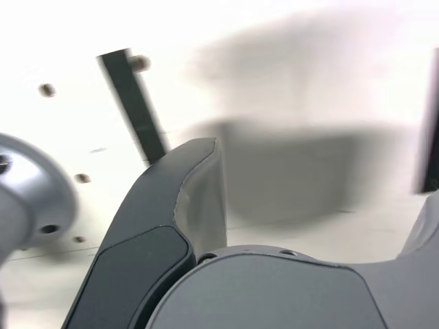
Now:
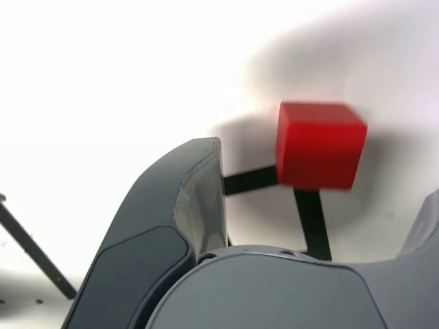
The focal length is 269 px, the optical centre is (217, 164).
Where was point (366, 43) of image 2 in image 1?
out of view
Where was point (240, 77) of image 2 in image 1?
out of view
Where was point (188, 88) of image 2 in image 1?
out of view
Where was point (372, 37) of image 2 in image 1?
out of view
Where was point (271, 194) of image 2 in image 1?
out of view
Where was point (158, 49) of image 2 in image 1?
out of view
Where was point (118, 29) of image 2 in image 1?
out of view
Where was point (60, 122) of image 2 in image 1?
out of view
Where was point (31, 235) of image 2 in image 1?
[164, 133]
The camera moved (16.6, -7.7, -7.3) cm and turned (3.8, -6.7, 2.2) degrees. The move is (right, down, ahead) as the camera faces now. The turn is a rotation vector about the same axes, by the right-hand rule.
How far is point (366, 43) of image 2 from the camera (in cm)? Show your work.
Same point in image 1: out of view, so can't triangulate
Depth by eye ≈ 15.2 cm
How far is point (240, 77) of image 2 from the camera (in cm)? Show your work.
Same point in image 1: out of view, so can't triangulate
Depth by eye ≈ 16.8 cm
